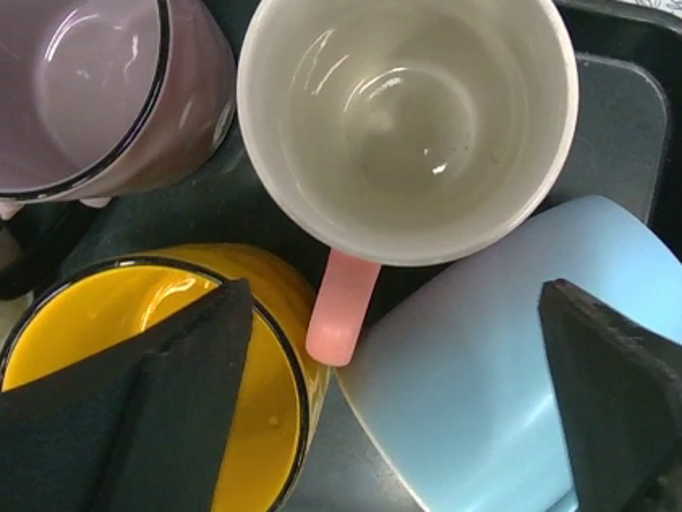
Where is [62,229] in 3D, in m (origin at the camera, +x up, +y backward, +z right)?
(0.010, -0.239, -0.100)

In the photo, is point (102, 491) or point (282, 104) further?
point (282, 104)

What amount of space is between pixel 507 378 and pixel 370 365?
0.042 m

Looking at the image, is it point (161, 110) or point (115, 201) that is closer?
point (161, 110)

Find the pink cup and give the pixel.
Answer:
(409, 89)

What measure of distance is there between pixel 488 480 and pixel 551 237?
0.075 meters

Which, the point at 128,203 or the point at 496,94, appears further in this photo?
the point at 128,203

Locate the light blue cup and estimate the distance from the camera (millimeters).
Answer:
[515,373], 178 millimeters

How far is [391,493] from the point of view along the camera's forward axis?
26.3 centimetres

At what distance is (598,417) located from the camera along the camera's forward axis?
109 millimetres

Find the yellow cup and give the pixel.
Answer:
(266, 422)

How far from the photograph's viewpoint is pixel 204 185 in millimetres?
260

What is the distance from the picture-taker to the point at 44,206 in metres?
0.242

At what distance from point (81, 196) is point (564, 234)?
146 millimetres

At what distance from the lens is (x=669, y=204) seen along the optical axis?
0.234 m

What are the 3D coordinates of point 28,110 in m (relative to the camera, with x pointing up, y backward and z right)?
(0.055, -0.246, -0.117)

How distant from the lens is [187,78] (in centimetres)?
18.6

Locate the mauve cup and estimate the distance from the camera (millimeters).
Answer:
[23, 33], 234 millimeters

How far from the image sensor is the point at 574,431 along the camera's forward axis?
4.92 inches

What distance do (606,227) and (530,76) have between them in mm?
63

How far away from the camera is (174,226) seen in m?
0.263
